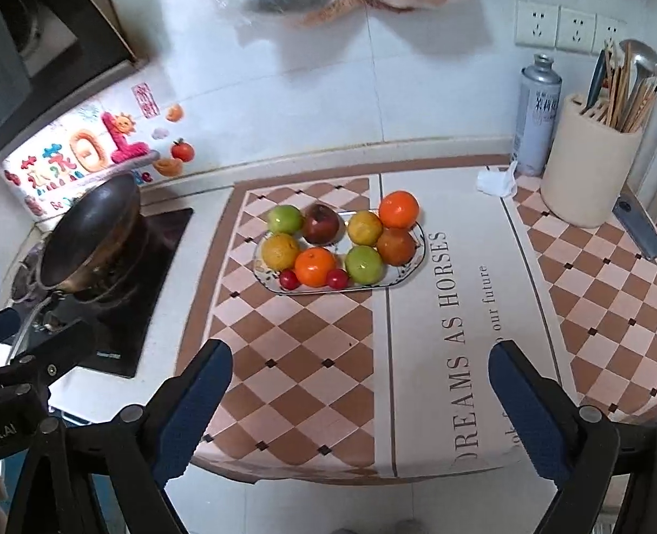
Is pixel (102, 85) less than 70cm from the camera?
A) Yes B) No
A
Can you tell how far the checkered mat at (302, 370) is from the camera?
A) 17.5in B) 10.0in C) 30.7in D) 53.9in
A
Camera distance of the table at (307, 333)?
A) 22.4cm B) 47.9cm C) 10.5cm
B
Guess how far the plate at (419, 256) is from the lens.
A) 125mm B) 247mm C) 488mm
C
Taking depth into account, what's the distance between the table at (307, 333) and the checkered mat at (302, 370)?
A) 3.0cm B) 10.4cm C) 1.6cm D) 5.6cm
D
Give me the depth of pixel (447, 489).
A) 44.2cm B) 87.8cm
B
